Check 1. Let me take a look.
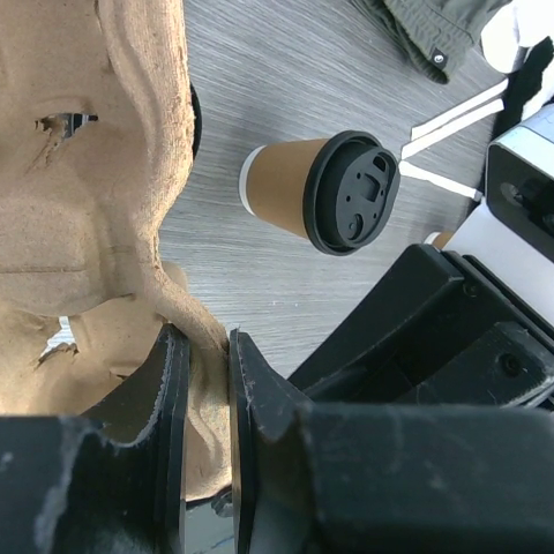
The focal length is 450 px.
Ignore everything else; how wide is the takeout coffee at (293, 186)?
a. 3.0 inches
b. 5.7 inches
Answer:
a. 3.0 inches
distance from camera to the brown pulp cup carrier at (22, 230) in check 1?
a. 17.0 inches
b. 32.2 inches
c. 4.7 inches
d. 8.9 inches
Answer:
c. 4.7 inches
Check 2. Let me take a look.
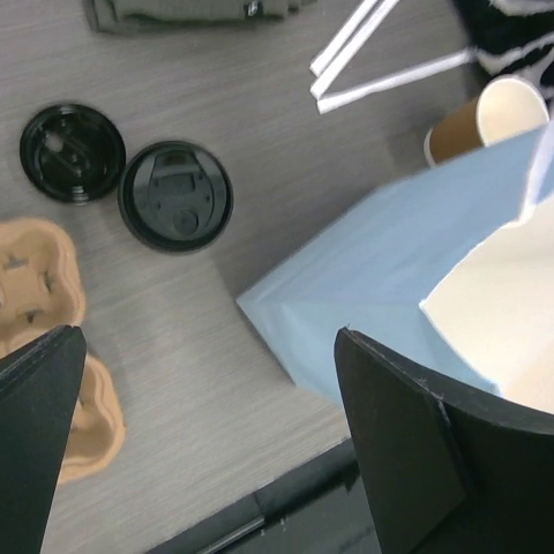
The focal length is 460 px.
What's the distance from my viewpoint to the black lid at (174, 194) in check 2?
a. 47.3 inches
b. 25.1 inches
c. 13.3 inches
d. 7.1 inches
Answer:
c. 13.3 inches
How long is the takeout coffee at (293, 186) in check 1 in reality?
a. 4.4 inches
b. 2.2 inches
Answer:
a. 4.4 inches
